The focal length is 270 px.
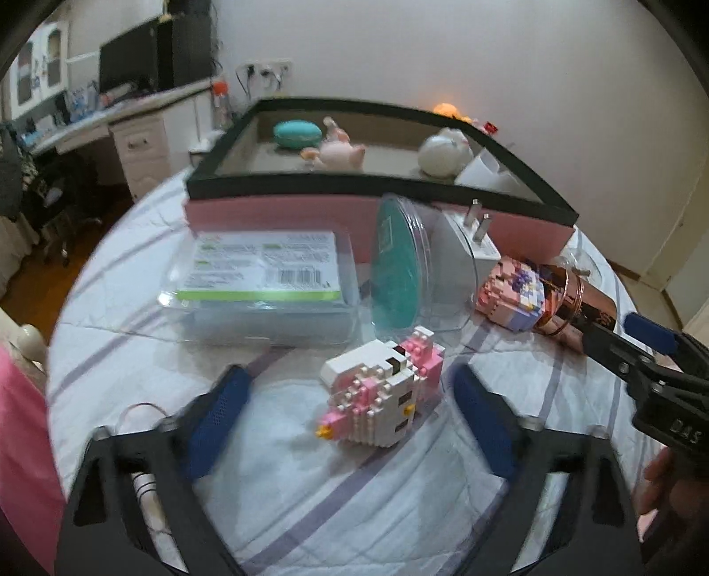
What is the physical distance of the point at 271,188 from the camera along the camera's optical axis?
0.404 ft

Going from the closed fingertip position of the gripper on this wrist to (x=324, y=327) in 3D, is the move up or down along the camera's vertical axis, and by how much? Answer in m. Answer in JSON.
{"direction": "up", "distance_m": 0.020}

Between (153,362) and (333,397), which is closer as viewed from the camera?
(333,397)

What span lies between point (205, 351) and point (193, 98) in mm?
1242

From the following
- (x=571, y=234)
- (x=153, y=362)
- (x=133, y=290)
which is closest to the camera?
(x=153, y=362)

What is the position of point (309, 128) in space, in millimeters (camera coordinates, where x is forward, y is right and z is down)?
(253, -41, -174)

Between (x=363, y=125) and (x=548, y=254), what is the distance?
25.5cm

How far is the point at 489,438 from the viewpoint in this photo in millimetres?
72

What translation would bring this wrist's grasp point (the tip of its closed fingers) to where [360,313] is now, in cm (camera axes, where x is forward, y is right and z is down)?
(0.9, 0.7, -2.3)

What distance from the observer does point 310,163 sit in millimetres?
247

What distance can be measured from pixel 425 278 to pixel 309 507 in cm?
9.9

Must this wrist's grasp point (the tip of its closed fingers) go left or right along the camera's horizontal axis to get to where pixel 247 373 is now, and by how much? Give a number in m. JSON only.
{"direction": "left", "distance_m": 0.043}

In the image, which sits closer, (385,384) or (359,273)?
(385,384)

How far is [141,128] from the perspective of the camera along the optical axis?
2.203 ft

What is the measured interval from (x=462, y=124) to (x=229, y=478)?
0.42 meters

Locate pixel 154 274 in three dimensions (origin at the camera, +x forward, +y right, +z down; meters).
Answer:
(0.139, -0.119, -0.011)

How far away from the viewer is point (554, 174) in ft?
3.87

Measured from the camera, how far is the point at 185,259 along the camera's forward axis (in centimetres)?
11.1

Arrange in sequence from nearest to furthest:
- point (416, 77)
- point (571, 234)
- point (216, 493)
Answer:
point (216, 493)
point (571, 234)
point (416, 77)

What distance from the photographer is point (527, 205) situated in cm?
14.5

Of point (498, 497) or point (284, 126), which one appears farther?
point (284, 126)

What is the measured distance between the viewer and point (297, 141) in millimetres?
253

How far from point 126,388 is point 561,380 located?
237 millimetres

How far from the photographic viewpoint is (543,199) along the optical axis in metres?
0.19

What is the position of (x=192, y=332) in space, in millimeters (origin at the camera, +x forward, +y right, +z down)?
(110, -71, 18)

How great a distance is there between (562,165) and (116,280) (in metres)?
1.90

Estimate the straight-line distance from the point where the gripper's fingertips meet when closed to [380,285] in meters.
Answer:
0.04
